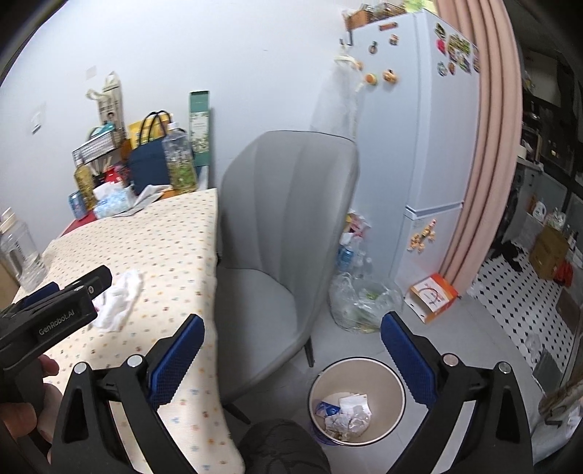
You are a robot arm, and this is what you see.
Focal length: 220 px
Answer this for the image: the plastic bag near (364, 303) closer to the camera than the fridge near (419, 128)?
=> Nope.
Answer this for the image: the tissue near (120, 299) closer to the camera than the orange box near (434, 295)?
=> Yep.
Answer this for the image: the trash bin near (357, 361) closer to the camera than pixel (132, 283)?
=> Nope.
Answer this for the image: pixel (441, 320) closer to the camera than the grey chair near (284, 226)?
=> Nope.
